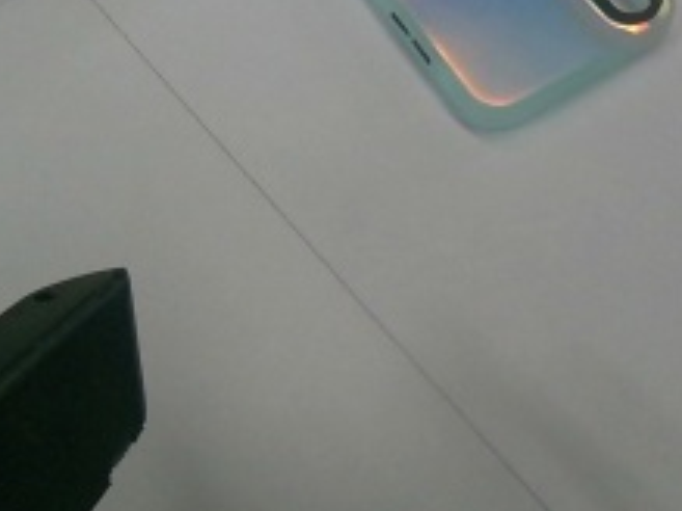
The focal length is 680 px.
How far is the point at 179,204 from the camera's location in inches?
8.43

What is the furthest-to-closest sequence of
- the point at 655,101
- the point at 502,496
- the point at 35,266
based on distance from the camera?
the point at 35,266 > the point at 655,101 > the point at 502,496

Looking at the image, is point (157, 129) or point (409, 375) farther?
point (157, 129)

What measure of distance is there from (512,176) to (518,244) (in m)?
0.022

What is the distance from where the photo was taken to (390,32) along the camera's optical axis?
0.735 feet

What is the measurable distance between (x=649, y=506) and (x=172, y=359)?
0.130m

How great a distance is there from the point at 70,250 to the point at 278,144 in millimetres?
71

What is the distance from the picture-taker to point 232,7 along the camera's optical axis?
24.1cm

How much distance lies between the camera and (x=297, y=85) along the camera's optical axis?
0.223m

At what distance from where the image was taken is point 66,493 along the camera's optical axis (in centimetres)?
7.7

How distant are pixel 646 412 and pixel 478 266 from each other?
2.27 inches

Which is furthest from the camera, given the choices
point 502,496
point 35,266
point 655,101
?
point 35,266

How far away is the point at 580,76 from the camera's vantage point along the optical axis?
0.203 meters

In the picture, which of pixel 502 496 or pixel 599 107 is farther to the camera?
pixel 599 107

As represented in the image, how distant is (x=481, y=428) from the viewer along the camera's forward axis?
169 mm

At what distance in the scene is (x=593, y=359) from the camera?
0.169 meters

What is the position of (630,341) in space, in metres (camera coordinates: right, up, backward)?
(0.075, -0.022, -0.169)

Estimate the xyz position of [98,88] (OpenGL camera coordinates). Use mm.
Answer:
(-82, 57, -239)

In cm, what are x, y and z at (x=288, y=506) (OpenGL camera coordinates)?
(-1.3, -6.3, -17.3)

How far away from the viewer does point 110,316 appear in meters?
0.086

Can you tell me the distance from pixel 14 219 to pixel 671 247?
19.9 cm

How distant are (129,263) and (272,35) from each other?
0.294 ft

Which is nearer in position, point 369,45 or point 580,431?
point 580,431
